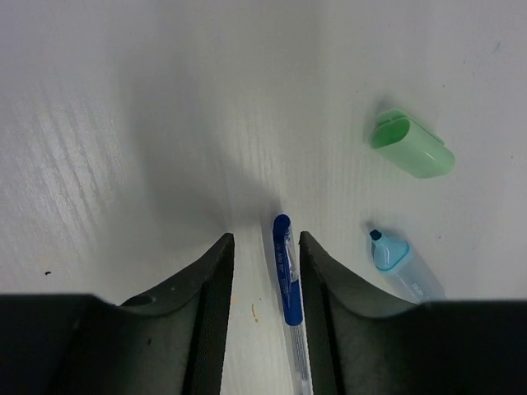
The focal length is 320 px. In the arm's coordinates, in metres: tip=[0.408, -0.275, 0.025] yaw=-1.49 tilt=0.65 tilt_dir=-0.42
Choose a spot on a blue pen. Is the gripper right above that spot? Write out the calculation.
Blue pen: pixel (288, 273)
Where the gripper would land: (257, 230)
Offset right in the picture ≈ 0.014 m
Offset up in the picture ≈ -0.023 m
Picture right, in the arm's axes = (cos(yaw), sin(yaw)) = (cos(-1.49), sin(-1.49)) = (0.081, -0.997)
Picture up, in the arm's axes = (-sin(yaw), cos(yaw)) = (0.997, 0.081)
Move = offset right × picture right + offset up × picture up = 0.014 × (0.081, -0.997) + (-0.023) × (0.997, 0.081) = (-0.022, -0.016) m
Goal = tip + move = (0.408, -0.275) + (-0.022, -0.016) = (0.386, -0.291) m
Distance to move = √((-0.022)² + (-0.016)²) = 0.027 m
Lined up (within 0.02 m)? 0.027 ≥ 0.02, so no
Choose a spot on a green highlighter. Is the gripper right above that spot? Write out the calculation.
Green highlighter: pixel (399, 139)
Where the gripper would land: (257, 230)
Offset right in the picture ≈ 0.063 m
Offset up in the picture ≈ 0.044 m
Picture right, in the arm's axes = (cos(yaw), sin(yaw)) = (cos(-1.49), sin(-1.49)) = (0.081, -0.997)
Picture up, in the arm's axes = (-sin(yaw), cos(yaw)) = (0.997, 0.081)
Move = offset right × picture right + offset up × picture up = 0.063 × (0.081, -0.997) + 0.044 × (0.997, 0.081) = (0.049, -0.059) m
Goal = tip + move = (0.408, -0.275) + (0.049, -0.059) = (0.457, -0.334) m
Distance to move = √(0.049² + (-0.059)²) = 0.077 m
Lined up (within 0.02 m)? 0.077 ≥ 0.02, so no
